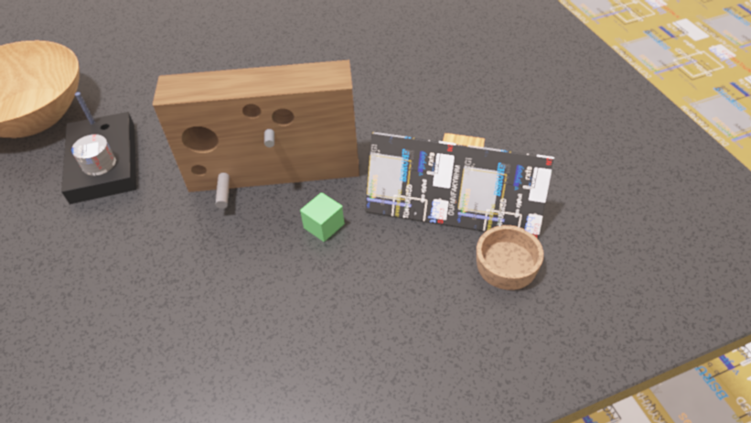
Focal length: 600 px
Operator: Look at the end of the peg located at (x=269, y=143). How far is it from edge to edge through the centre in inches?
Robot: 0.4 inches
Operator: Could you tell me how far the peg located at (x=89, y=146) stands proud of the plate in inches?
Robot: 1.0 inches
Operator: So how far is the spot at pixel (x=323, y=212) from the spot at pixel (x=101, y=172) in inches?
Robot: 9.9 inches
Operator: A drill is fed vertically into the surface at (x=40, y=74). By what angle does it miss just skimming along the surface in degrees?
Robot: 41°
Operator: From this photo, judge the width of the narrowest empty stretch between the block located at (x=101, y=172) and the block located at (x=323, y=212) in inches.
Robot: 7.8 inches
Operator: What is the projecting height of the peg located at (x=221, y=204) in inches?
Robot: 1.6 inches
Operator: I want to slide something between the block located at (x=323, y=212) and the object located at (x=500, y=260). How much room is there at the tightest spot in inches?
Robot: 5.4 inches
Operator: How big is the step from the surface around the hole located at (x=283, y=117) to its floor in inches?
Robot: 0.6 inches
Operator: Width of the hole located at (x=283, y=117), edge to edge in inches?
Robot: 0.9 inches
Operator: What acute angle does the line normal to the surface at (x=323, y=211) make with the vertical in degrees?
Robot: 0°
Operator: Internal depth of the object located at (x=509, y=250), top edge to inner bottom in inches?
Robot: 0.7 inches
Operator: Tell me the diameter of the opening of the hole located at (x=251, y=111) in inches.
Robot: 0.7 inches
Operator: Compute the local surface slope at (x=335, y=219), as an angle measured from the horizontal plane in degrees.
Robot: 89°
